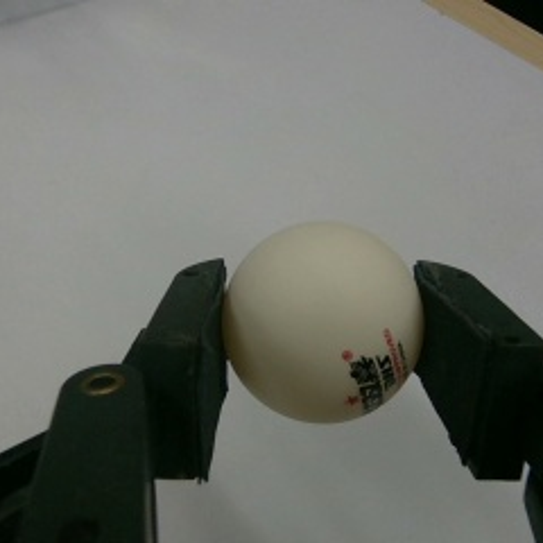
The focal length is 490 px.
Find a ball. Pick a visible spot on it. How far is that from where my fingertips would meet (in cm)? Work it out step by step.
Where the fingertips would meet: at (318, 299), depth ≈ 11.2 cm
Ball: at (322, 320), depth ≈ 8.0 cm
Ahead = object depth - fingertip depth = 8.0 - 11.2 = -3.2 cm
Right of the fingertips ≈ -0.2 cm
Down from the fingertips ≈ 0.1 cm
Distance = √(ahead² + right² + down²) = √((-3.2)² + (-0.2)² + 0.1²) = 3.2 cm
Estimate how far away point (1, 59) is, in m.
0.273
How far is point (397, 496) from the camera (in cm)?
17.1
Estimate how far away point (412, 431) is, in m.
0.185
